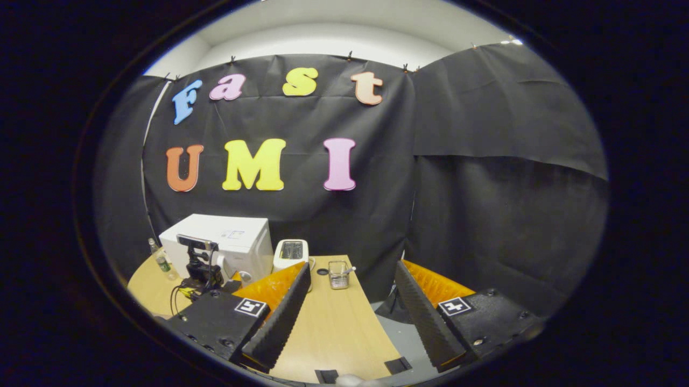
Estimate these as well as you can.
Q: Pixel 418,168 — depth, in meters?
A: 1.020m
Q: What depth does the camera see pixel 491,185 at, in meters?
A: 0.551m
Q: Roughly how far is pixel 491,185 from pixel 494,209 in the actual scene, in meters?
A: 0.121m
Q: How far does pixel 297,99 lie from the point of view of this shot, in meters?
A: 0.840m
